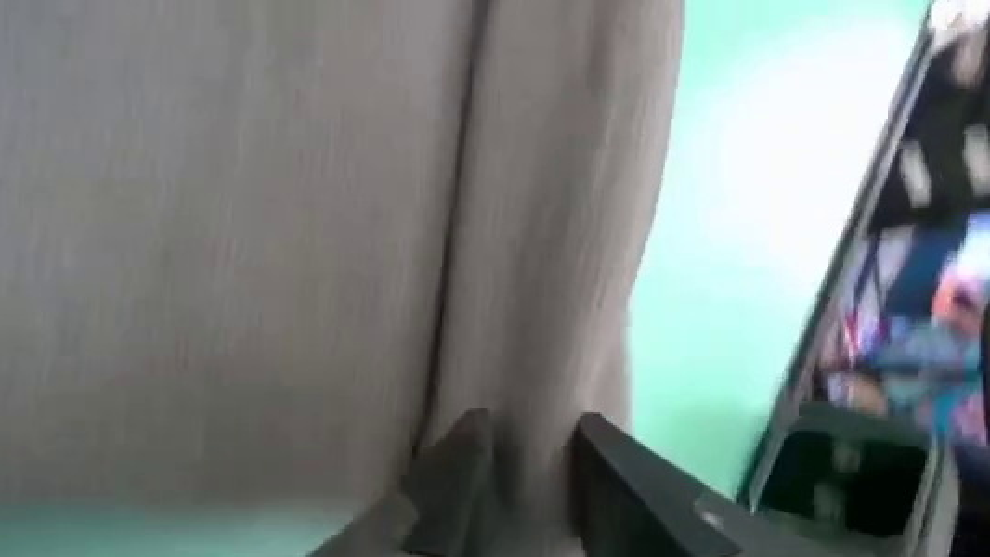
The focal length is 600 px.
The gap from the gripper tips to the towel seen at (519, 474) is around 1.2 cm.
